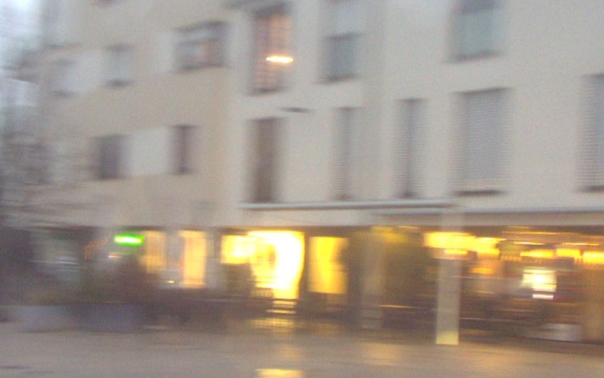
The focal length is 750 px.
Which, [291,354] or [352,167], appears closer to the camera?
[291,354]

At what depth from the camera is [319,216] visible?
2170cm

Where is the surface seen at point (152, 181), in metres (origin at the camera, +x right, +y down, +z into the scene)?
(-5.02, -0.29, 25.05)

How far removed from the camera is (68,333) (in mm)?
14743

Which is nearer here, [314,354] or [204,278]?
[314,354]

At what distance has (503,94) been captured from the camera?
19.2m

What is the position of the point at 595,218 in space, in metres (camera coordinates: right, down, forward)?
(6.17, 0.68, 17.70)

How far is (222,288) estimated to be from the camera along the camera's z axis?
18462 millimetres

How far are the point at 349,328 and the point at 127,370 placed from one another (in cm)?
933

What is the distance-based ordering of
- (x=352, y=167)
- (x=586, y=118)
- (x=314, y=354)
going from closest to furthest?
(x=314, y=354) < (x=586, y=118) < (x=352, y=167)

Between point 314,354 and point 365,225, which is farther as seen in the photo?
point 365,225

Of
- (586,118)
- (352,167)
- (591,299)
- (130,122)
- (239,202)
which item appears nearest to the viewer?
(586,118)

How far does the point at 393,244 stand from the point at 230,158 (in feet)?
18.7

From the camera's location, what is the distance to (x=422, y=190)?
65.6 feet

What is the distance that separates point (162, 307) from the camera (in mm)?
17050

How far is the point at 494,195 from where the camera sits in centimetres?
1895

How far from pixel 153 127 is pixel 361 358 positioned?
15.4 metres

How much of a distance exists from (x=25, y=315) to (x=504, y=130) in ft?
38.7

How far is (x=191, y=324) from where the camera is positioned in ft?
57.9

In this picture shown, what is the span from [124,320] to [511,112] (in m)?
10.1

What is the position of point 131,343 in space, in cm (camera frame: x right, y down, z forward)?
(-312, 273, 1341)

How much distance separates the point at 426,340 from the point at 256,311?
3646 millimetres

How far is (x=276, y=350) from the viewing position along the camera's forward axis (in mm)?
12602
